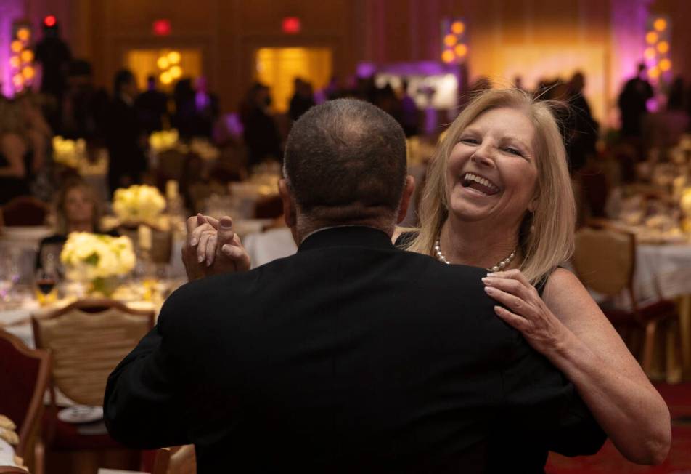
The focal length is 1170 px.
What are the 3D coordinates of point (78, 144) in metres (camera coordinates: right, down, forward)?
(-3.32, -1.15, 14.45)

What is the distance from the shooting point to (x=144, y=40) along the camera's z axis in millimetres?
21641

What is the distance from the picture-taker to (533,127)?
219 centimetres

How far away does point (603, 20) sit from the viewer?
20.8m

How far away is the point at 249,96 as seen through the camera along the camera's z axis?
567 inches

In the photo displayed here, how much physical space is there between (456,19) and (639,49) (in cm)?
330

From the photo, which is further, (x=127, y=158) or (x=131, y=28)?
(x=131, y=28)

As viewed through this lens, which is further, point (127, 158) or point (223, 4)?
point (223, 4)

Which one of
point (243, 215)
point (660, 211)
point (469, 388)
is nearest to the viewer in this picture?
point (469, 388)

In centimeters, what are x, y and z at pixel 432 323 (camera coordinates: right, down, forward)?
(12, 12, 156)

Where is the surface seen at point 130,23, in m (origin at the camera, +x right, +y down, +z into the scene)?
(-3.99, -3.95, 21.62)

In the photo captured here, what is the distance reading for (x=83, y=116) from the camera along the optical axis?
14.8 metres

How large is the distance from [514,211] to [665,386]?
4784 millimetres

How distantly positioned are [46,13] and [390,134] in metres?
20.2

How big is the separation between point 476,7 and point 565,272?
1945 centimetres

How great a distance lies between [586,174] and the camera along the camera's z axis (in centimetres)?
304

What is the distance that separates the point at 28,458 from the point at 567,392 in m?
2.33

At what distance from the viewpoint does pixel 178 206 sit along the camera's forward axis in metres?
8.39

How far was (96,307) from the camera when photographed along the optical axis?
14.2 ft

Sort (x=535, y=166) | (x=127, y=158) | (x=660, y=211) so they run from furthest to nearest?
(x=127, y=158), (x=660, y=211), (x=535, y=166)

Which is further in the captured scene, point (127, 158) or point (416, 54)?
point (416, 54)

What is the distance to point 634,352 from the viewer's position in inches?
269

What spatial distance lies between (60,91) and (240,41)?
5.78m
